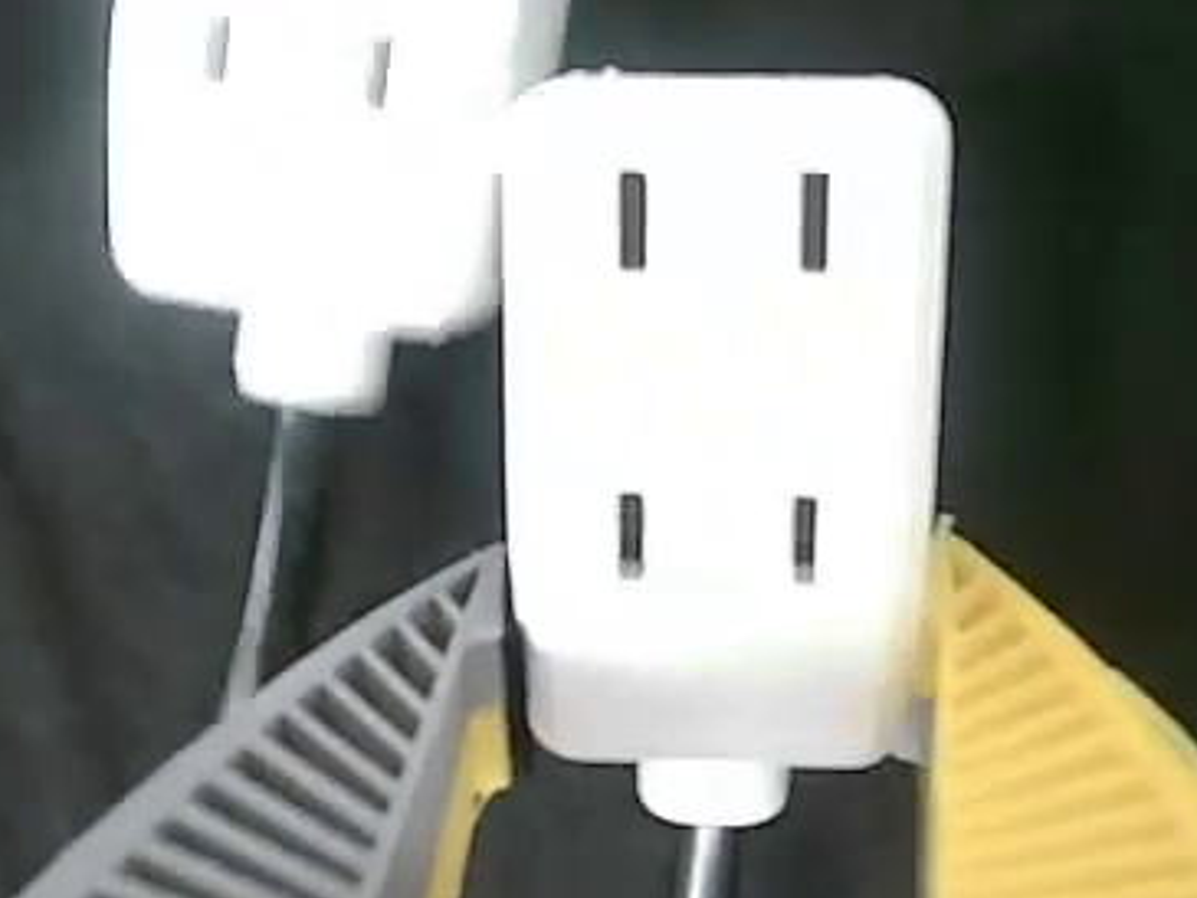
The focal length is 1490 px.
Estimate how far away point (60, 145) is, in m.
0.13
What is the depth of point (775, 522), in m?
0.10
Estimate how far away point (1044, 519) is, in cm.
12.3
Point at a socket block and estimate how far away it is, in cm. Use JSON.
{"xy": [723, 457], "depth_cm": 10.5}
